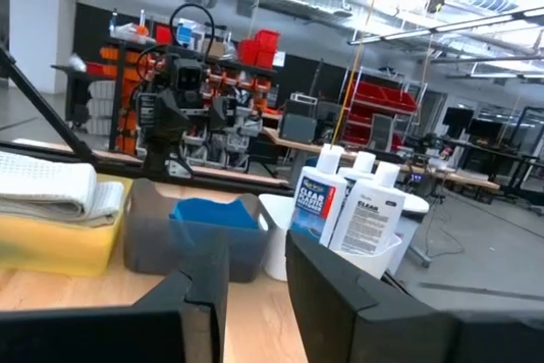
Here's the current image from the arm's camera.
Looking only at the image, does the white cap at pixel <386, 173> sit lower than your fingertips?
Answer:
no
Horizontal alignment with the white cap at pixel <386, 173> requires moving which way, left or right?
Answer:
right
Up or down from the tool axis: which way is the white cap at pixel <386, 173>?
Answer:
down
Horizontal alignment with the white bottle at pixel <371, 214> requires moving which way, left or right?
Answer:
right
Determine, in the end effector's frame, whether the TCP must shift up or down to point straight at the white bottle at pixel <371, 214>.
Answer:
down
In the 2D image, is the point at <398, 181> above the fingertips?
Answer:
yes
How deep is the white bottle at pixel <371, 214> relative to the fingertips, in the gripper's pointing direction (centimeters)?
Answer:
31.0
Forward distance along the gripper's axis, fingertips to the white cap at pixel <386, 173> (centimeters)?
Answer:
32.8
